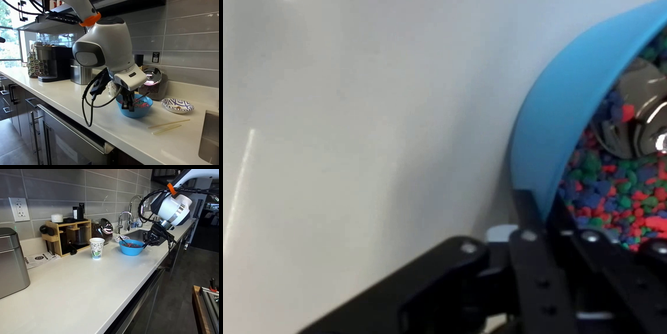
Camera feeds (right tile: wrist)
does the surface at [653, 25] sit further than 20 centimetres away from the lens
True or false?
false
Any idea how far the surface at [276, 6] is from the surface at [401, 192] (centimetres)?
8.9 centimetres
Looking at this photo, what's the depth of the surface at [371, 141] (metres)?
0.176 metres
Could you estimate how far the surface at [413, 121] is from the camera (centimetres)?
18.1 centimetres
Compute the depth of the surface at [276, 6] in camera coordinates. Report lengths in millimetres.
141 millimetres
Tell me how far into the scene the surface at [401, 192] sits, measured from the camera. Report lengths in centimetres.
19.4 centimetres
